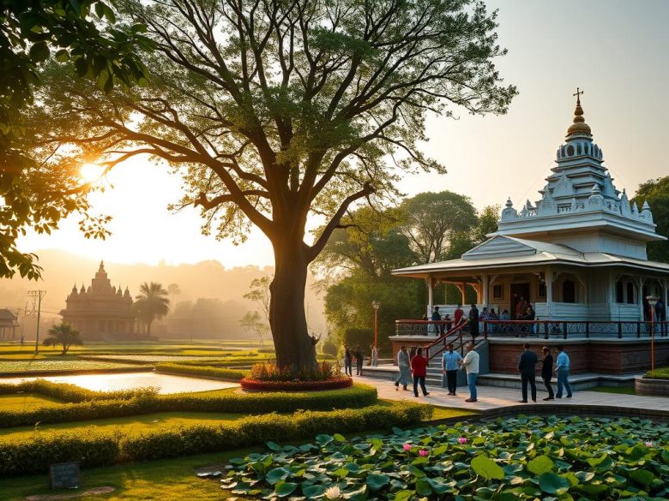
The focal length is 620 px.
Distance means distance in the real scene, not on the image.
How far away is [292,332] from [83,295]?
220ft

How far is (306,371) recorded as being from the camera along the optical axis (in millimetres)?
19211

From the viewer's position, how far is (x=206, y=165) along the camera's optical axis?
73.0 ft

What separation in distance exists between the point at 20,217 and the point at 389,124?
1576 centimetres

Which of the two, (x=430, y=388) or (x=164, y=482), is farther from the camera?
(x=430, y=388)

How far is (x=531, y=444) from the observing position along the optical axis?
29.9 ft

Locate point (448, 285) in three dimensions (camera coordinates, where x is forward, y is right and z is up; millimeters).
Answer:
(49506, 9195, -2840)

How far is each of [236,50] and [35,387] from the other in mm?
13041

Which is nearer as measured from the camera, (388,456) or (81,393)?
(388,456)

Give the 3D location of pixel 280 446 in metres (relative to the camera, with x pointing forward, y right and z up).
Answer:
(10.47, -0.89, -3.30)

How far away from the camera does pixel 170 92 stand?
18.1 m

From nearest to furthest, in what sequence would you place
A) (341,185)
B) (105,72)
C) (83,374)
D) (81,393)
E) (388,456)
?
1. (105,72)
2. (388,456)
3. (81,393)
4. (341,185)
5. (83,374)

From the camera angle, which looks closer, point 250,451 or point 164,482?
point 164,482

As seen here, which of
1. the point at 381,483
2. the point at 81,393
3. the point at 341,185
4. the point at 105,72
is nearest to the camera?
the point at 105,72

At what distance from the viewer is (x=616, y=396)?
18.0m

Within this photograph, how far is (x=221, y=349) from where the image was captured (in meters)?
65.6

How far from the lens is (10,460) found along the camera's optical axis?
8.56 m

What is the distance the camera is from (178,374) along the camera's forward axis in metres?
28.9

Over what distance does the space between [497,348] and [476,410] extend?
8.29 m

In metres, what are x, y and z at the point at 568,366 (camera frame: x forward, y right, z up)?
(17.13, 6.61, -3.28)

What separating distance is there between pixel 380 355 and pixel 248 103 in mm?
28535

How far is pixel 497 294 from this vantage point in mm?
29022

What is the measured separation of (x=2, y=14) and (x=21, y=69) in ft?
1.38
